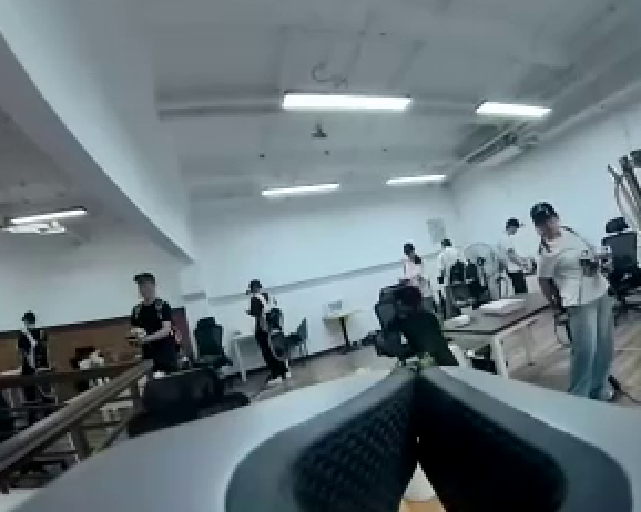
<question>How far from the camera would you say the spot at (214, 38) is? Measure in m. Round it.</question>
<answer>2.8 metres</answer>
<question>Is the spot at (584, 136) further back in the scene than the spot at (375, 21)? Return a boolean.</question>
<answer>True</answer>
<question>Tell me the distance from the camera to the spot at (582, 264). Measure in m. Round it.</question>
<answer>1.8 metres</answer>
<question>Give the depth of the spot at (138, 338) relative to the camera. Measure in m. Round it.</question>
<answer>3.5 metres</answer>
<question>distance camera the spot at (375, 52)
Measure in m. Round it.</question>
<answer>3.2 metres</answer>
